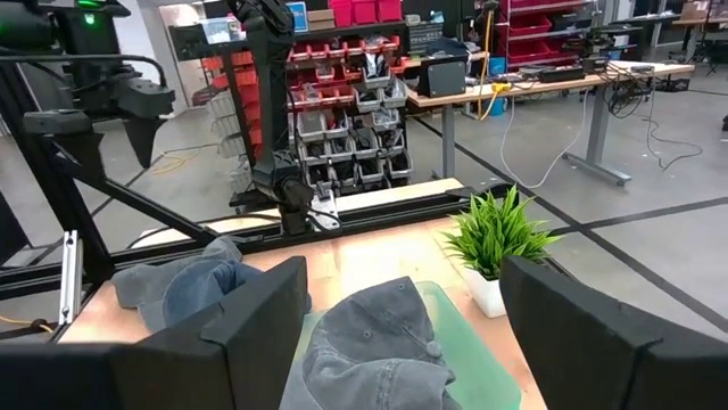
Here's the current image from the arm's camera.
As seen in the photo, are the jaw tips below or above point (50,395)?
above

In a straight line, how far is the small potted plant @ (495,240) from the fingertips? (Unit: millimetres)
353 millimeters

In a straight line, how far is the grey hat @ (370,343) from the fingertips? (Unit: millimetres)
291 millimeters

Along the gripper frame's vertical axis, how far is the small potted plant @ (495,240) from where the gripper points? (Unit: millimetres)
133 millimeters down

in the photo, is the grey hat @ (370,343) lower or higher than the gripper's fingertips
lower

